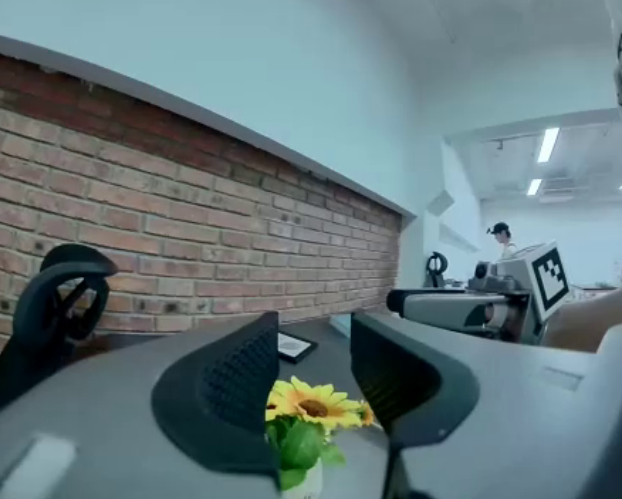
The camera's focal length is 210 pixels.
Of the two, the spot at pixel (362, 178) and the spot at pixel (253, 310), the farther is the spot at pixel (362, 178).
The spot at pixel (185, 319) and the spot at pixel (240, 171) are 52.3 cm apart.
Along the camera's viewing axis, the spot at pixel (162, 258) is 56.2 cm out.
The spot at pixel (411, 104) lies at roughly 143.5 cm from the camera.
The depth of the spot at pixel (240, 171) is 70.1 cm.
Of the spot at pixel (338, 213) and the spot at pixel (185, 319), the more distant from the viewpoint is the spot at pixel (338, 213).
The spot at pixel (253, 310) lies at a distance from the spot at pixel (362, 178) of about 76.3 cm.
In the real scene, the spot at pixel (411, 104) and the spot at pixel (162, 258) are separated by 196.7 cm, point to point.
